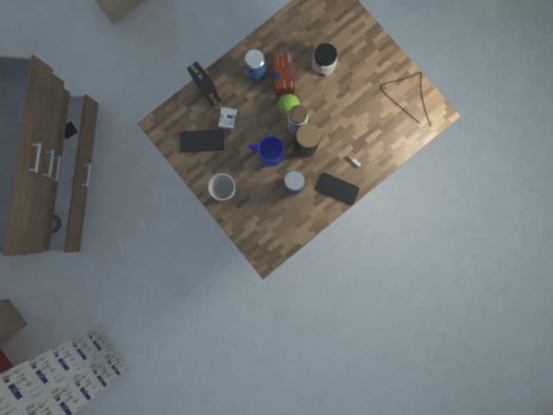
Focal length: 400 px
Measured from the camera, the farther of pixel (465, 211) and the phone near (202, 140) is pixel (465, 211).
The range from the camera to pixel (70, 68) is 7.5 feet.
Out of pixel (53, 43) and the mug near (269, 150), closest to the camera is the mug near (269, 150).
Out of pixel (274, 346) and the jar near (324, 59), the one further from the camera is pixel (274, 346).
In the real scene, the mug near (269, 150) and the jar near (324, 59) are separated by 1.2 feet, point to point.
